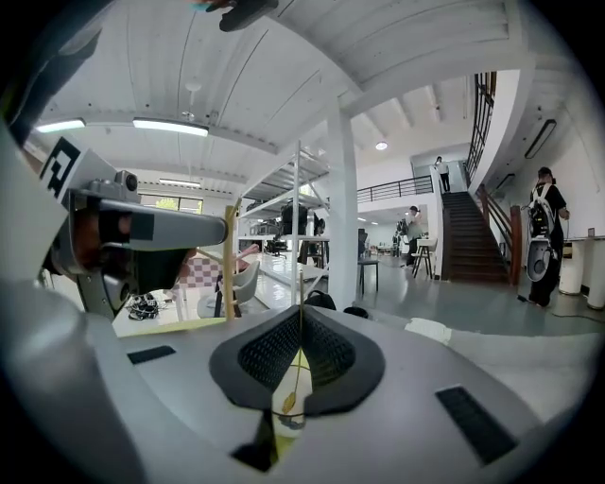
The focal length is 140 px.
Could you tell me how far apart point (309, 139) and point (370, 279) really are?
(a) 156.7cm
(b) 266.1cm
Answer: (b)
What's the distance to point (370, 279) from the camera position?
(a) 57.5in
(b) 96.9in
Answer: (b)
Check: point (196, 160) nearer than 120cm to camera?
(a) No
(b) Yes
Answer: (a)
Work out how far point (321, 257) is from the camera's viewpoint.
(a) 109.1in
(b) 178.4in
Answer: (a)
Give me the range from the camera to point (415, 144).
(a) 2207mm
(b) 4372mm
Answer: (b)
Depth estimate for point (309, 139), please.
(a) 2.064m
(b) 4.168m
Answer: (a)
